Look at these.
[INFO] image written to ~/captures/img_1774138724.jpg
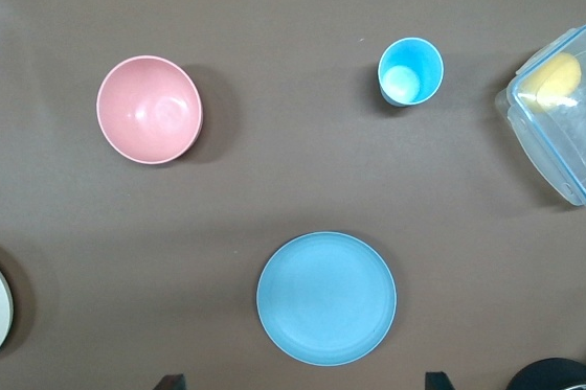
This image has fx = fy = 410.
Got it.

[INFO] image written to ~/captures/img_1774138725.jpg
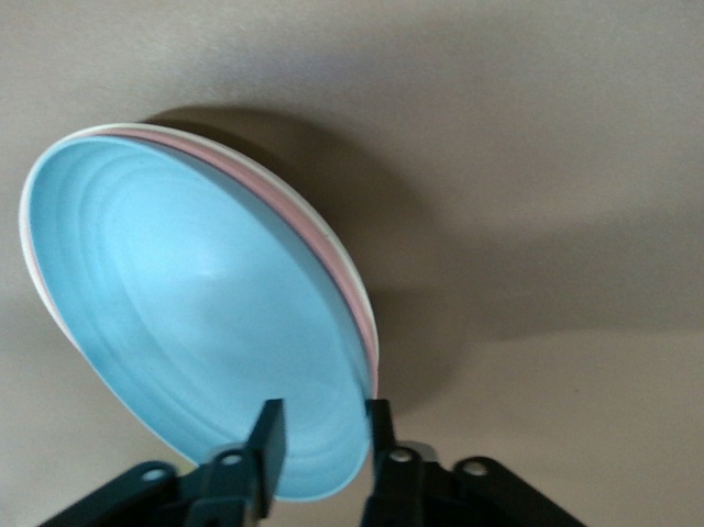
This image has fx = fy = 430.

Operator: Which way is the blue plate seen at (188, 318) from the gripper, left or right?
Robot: Left
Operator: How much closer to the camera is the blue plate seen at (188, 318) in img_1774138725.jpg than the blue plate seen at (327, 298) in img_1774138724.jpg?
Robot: 367 mm
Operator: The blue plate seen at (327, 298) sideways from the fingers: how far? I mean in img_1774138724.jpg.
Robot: 4 mm to the right
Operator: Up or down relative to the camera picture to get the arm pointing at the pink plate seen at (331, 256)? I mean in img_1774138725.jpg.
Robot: Up
